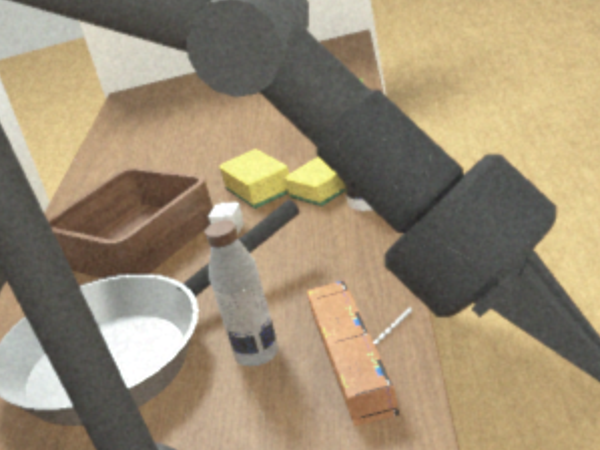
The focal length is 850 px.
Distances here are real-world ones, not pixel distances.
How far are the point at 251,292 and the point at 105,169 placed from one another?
693 mm

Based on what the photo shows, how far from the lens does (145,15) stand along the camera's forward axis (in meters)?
0.438

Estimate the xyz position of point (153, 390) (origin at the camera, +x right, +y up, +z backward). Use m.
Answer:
(-0.148, -0.169, -0.842)

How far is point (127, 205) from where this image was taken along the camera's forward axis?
4.141ft

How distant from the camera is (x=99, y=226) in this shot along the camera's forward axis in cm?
122.3

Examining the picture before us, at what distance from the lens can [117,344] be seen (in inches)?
37.31

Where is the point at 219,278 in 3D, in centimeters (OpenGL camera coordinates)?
(-7.8, -5.2, -82.1)

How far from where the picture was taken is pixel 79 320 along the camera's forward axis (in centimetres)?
51.8

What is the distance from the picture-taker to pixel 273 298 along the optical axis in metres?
0.973

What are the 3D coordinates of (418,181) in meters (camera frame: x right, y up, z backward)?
(0.057, 0.021, -0.436)

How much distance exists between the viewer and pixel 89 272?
111.4 cm

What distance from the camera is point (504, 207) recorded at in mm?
421

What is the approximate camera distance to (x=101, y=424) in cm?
54.6
